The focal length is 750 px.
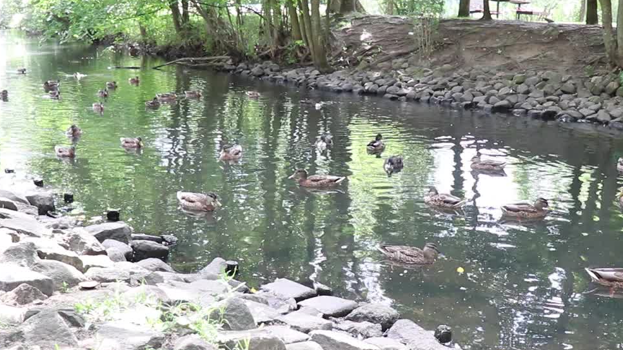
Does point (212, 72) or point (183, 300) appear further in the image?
point (212, 72)

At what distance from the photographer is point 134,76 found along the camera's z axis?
3460cm

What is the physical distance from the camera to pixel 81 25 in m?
33.6

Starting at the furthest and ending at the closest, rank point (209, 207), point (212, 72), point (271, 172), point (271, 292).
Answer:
1. point (212, 72)
2. point (271, 172)
3. point (209, 207)
4. point (271, 292)

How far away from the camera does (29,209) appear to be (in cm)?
1138

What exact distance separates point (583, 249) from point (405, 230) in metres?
2.71

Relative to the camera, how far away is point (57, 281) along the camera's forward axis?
6950 millimetres

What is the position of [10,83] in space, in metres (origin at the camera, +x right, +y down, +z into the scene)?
(-11.40, -3.46, 28.98)

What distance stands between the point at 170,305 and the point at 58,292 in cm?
102

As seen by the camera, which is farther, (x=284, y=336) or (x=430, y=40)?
(x=430, y=40)

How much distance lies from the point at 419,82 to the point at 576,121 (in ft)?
23.6

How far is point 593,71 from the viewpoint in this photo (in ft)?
83.8

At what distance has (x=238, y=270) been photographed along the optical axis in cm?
995

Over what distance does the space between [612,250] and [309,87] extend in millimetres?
20720

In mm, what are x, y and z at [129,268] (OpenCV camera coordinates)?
(-1998, 1031, 8312)

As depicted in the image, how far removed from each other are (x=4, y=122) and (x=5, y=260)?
13.8 metres

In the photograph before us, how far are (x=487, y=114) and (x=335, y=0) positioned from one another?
13.9 meters

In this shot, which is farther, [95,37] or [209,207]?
[95,37]

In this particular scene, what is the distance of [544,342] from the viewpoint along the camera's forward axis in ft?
26.2

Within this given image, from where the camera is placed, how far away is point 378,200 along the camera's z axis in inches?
532

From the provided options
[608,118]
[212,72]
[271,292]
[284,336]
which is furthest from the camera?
[212,72]

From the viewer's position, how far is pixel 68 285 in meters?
7.03

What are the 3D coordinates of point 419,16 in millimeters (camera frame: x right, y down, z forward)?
(4679, -6863, 32438)
